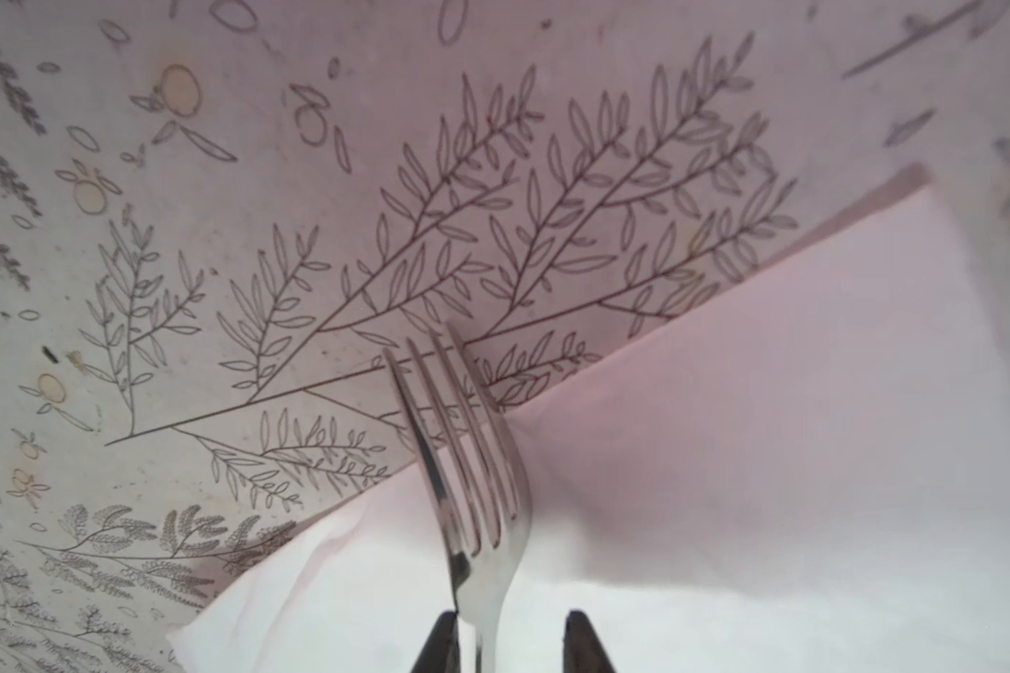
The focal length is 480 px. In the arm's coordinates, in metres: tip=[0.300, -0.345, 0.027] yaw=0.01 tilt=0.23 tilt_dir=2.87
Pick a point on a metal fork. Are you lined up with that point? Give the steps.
Metal fork: at (483, 510)
Spot straight below the gripper: (524, 576)
Gap right in the image ≈ -0.009 m
Gap up in the image ≈ 0.017 m
Image right, in the arm's axes = (cos(yaw), sin(yaw)) = (cos(0.01), sin(0.01)) = (1.000, 0.010)
Image up, in the arm's axes = (-sin(yaw), cos(yaw)) = (-0.010, 1.000)
Move = gap right · image right + gap up · image up = -0.009 · (1.000, 0.010) + 0.017 · (-0.010, 1.000) = (-0.009, 0.017) m
Goal = tip + move = (0.300, -0.345) + (-0.009, 0.017) = (0.291, -0.328) m
Distance to move = √((-0.009)² + 0.017²) = 0.019 m
Lined up (within 0.02 m)? 0.019 < 0.02, so yes
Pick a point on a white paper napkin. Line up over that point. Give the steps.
White paper napkin: at (806, 534)
Spot straight below the gripper: (524, 576)
Gap right in the image ≈ 0.054 m
Gap up in the image ≈ 0.021 m
Image right, in the arm's axes = (cos(yaw), sin(yaw)) = (cos(0.01), sin(0.01)) = (1.000, 0.010)
Image up, in the arm's axes = (-sin(yaw), cos(yaw)) = (-0.010, 1.000)
Move = gap right · image right + gap up · image up = 0.054 · (1.000, 0.010) + 0.021 · (-0.010, 1.000) = (0.054, 0.022) m
Goal = tip + move = (0.300, -0.345) + (0.054, 0.022) = (0.354, -0.323) m
Distance to move = √(0.054² + 0.022²) = 0.058 m
Lined up to begin with (within 0.02 m)? 0.058 ≥ 0.02, so no
